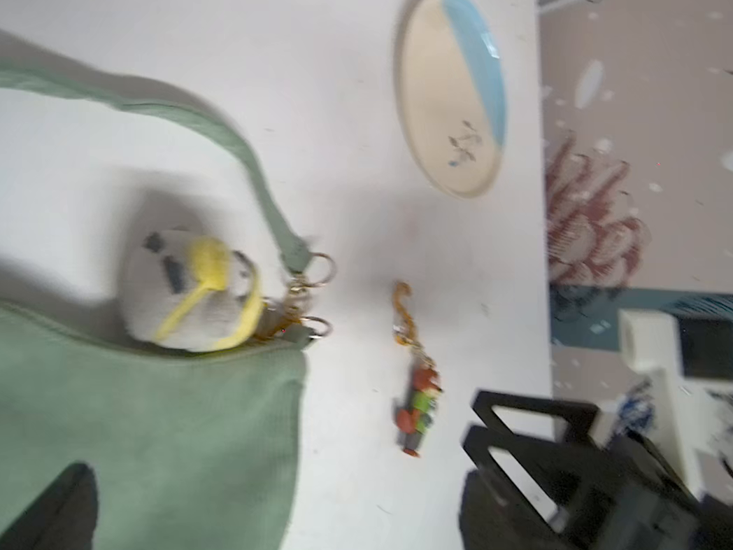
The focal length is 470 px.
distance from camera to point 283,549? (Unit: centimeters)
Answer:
34.9 centimeters
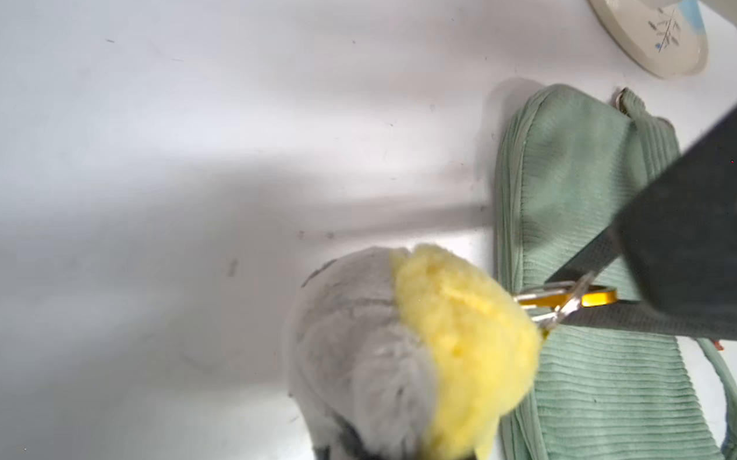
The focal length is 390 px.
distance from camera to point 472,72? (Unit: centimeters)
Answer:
24.9 centimeters
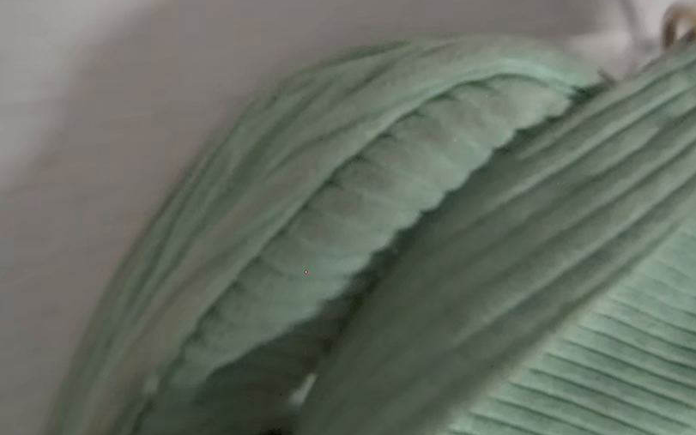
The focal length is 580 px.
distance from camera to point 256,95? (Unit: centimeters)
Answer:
8.4 centimeters
